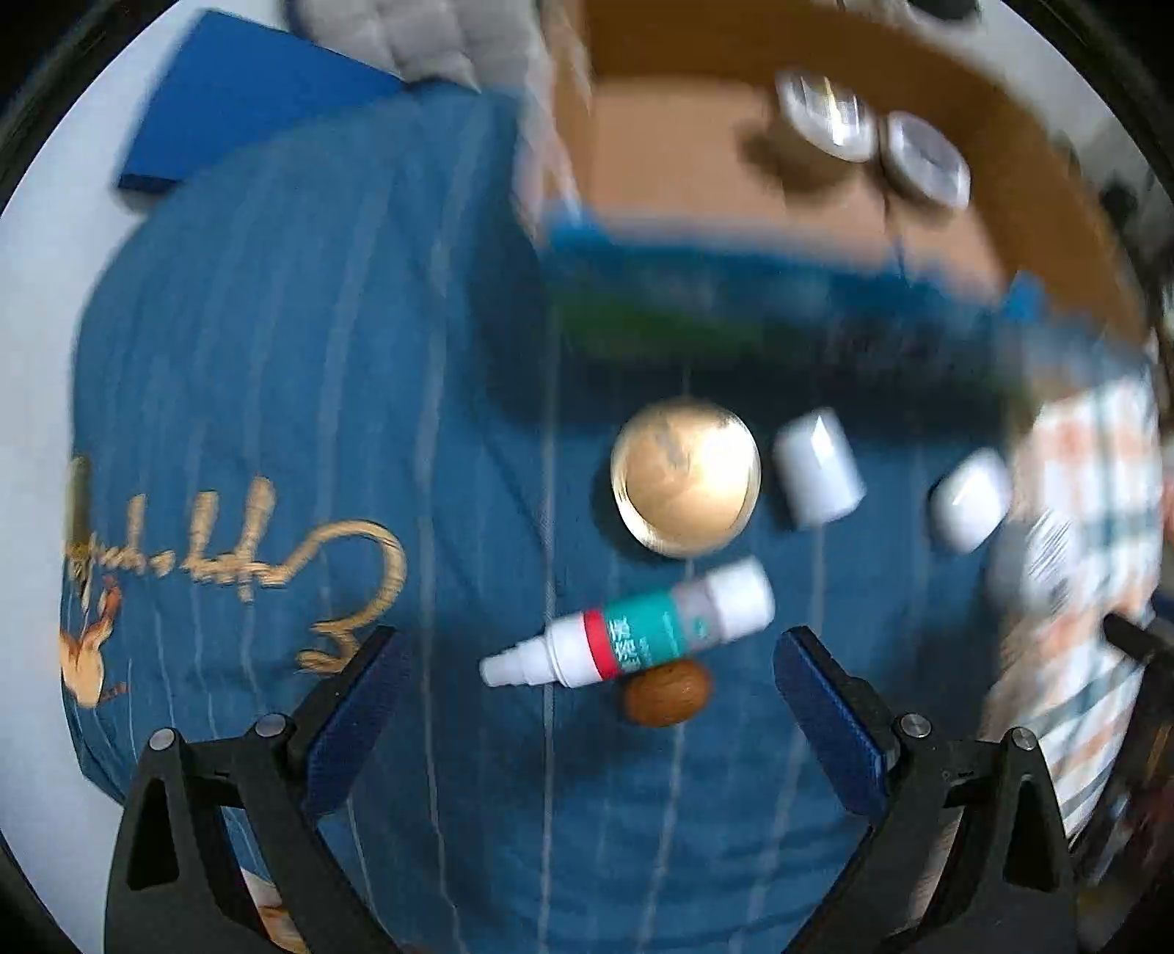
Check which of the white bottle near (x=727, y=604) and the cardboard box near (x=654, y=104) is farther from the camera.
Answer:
The cardboard box.
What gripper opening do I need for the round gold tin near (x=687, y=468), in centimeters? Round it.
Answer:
About 7 cm.
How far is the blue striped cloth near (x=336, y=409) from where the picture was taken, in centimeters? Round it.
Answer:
Roughly 22 cm from the viewpoint.
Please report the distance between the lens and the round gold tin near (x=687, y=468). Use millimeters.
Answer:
Estimated at 190 mm.
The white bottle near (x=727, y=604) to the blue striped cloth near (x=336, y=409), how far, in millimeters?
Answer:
Estimated: 221 mm.
